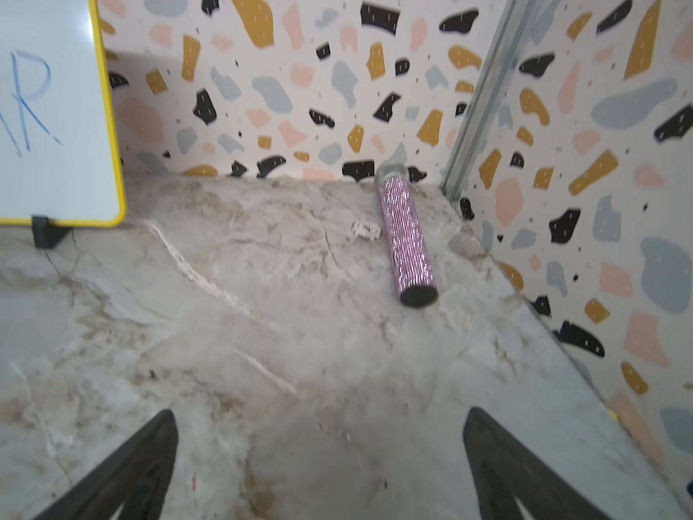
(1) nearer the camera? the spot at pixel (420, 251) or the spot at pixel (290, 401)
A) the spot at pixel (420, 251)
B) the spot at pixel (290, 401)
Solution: B
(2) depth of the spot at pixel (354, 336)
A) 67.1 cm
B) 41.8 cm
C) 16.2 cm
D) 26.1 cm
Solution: D
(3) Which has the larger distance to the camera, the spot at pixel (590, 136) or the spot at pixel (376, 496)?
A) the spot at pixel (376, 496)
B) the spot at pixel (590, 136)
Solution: B
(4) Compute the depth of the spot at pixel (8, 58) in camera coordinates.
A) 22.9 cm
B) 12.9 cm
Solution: A
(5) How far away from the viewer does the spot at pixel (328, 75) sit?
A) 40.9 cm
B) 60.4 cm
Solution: A
